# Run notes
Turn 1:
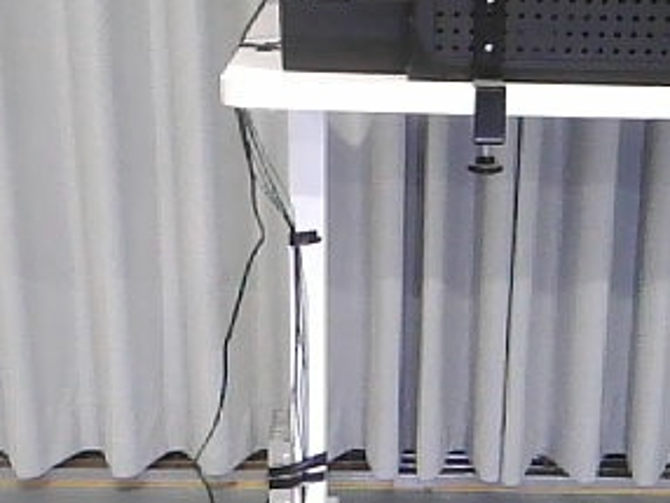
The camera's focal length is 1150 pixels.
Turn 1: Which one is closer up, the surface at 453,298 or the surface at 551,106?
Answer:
The surface at 551,106.
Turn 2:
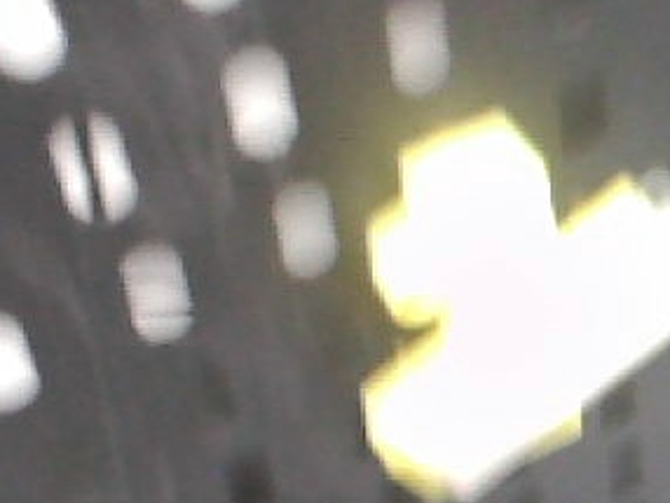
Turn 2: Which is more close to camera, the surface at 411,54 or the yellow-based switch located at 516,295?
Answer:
The surface at 411,54.
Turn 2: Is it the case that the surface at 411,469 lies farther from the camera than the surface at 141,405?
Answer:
Yes.
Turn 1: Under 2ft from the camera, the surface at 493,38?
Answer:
No.
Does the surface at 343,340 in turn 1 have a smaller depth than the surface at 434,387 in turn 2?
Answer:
No.
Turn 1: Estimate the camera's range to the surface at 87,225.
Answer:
6.4ft.
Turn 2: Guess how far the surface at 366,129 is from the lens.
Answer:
0.4ft.
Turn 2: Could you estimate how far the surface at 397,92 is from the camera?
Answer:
0.4ft.
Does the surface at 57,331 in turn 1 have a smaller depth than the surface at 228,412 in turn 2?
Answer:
No.
